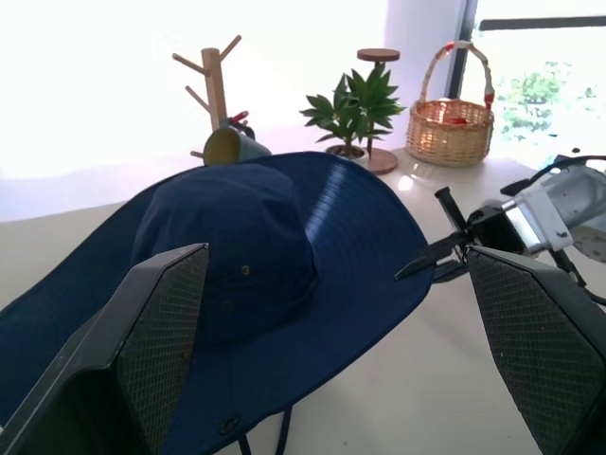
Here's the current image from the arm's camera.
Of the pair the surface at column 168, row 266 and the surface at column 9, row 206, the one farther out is the surface at column 9, row 206.
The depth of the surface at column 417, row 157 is 84 cm.
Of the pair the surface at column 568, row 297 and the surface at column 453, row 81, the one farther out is the surface at column 453, row 81.
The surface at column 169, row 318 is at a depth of 8 cm.
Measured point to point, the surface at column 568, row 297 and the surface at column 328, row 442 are 29 cm apart.
